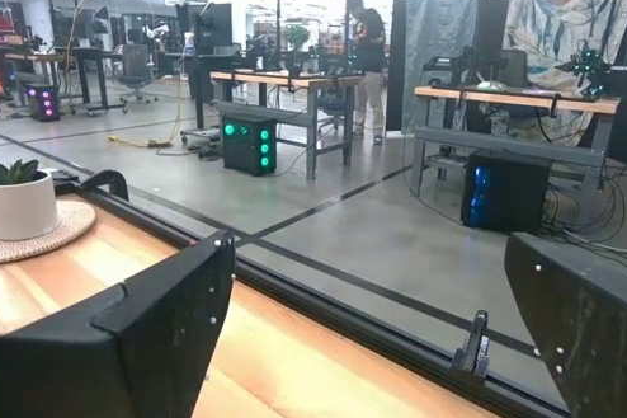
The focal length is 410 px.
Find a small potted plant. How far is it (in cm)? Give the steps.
Location: (15, 186)
Opposite edges: (8, 168), (27, 238)
Size in the image = √((27 - 8)² + (238 - 168)²) = 73 px
Actual size ≈ 9.4 cm
Distance = focal length · actual size / size in the image = 410 · 9.4 / 73 = 52.8 cm
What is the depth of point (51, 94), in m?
4.04
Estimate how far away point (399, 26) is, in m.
3.36
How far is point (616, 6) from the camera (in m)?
2.74
